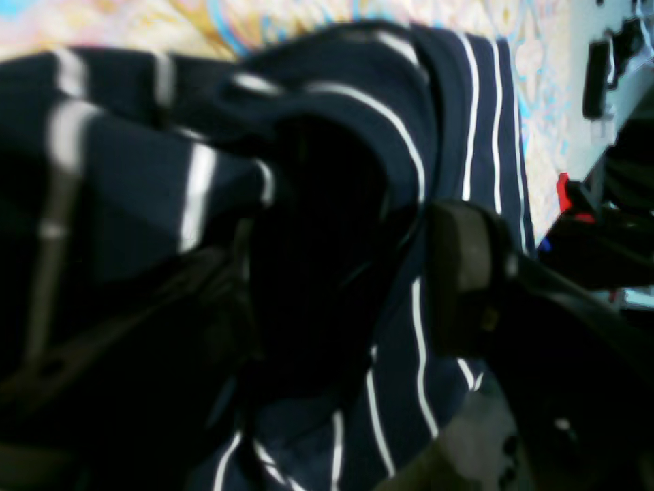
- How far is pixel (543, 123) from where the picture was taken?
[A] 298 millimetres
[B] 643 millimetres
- A
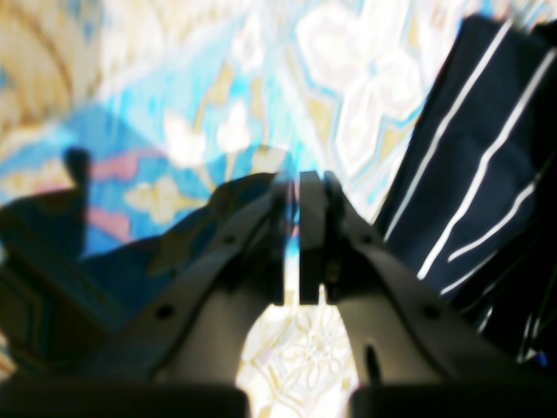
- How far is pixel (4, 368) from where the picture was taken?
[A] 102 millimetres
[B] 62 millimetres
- A
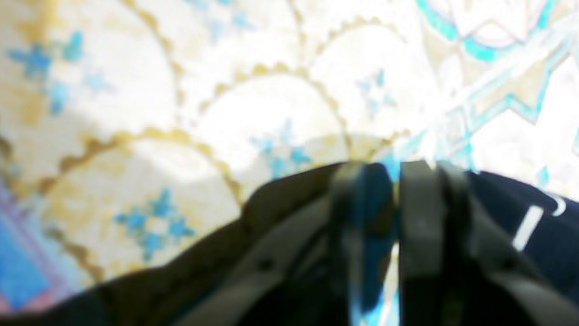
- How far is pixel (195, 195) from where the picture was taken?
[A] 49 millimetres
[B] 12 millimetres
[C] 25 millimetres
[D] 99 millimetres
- D
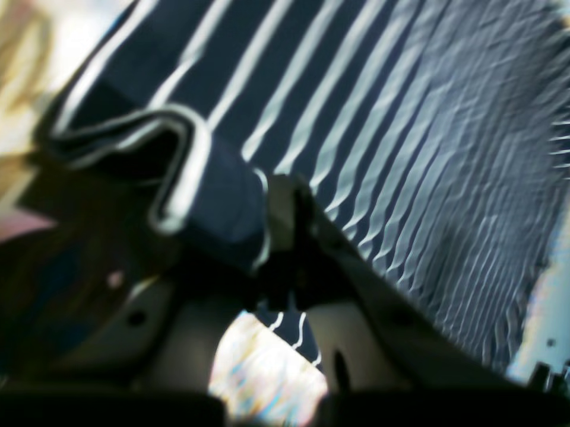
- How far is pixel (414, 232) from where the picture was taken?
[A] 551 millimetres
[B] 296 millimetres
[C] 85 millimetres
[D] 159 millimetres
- B
